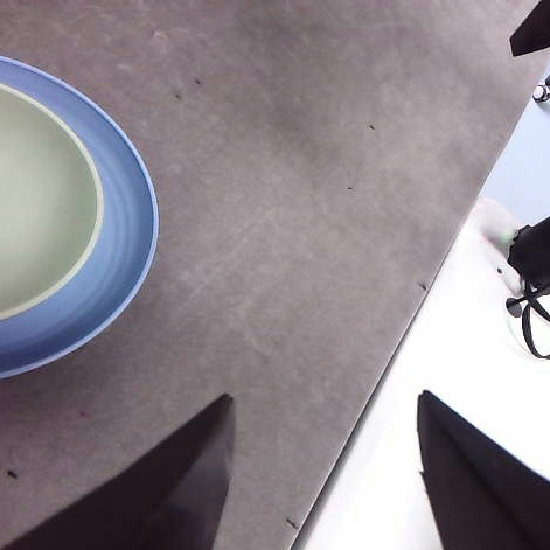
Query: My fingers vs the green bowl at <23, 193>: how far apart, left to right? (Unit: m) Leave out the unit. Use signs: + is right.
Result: -0.184
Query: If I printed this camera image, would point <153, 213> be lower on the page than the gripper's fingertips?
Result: no
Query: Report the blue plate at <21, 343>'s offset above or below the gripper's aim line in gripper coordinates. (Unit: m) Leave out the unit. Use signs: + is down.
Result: 0.058
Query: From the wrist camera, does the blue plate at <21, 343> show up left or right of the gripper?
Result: left
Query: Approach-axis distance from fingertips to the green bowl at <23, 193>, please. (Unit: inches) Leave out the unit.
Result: 8.4
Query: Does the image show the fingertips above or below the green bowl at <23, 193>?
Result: below
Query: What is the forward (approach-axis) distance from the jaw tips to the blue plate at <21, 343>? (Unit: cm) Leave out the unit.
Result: 14.5
